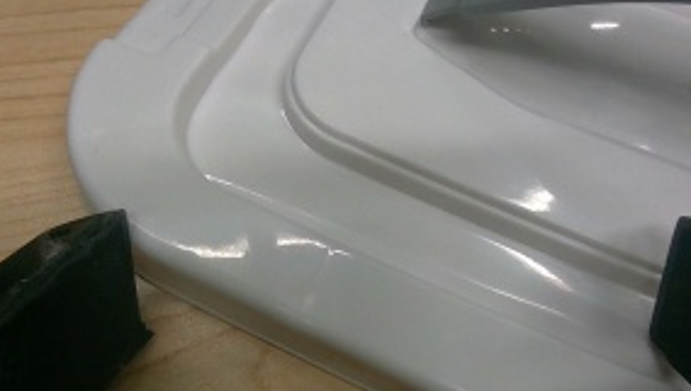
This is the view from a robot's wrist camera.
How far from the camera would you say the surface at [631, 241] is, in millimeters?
The camera is 107 mm from the surface at [631, 241].
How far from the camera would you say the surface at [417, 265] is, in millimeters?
The camera is 103 mm from the surface at [417, 265].
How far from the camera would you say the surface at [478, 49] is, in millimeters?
The camera is 128 mm from the surface at [478, 49].
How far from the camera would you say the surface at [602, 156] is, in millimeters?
The camera is 116 mm from the surface at [602, 156].
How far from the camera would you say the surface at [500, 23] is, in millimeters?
The camera is 131 mm from the surface at [500, 23].
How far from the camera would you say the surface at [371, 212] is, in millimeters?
The camera is 108 mm from the surface at [371, 212].
